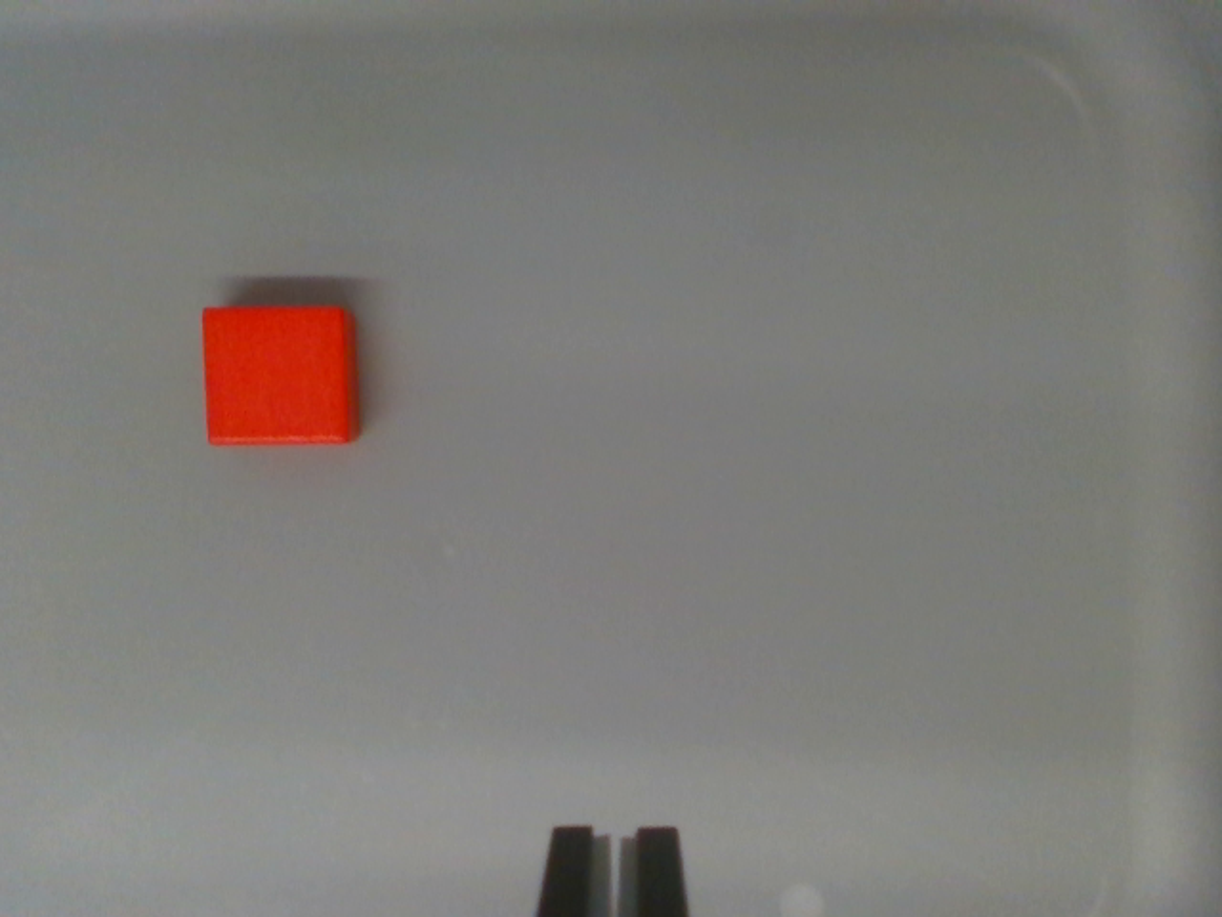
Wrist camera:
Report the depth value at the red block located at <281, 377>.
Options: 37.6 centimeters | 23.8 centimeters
37.6 centimeters
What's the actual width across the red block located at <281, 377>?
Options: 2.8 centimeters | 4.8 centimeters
4.8 centimeters
